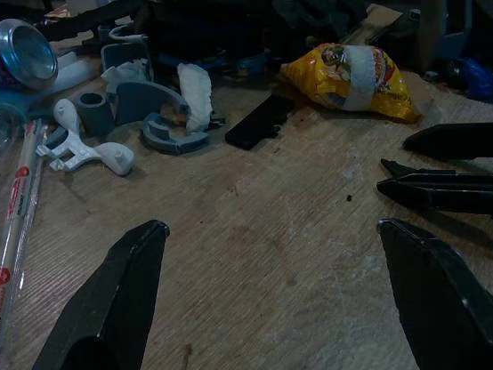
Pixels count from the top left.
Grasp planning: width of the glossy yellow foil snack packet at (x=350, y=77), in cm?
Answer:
Around 5.8 centimeters across.
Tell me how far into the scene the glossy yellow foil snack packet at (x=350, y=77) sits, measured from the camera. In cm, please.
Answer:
Maybe 31.4 centimeters.
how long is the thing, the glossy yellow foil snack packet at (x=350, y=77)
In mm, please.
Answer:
117 millimeters, roughly.
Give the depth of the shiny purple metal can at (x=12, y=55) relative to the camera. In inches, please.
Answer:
Its depth is about 11.6 inches.
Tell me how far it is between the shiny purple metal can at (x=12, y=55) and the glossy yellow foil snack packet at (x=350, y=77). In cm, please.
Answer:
28.2 centimeters or so.
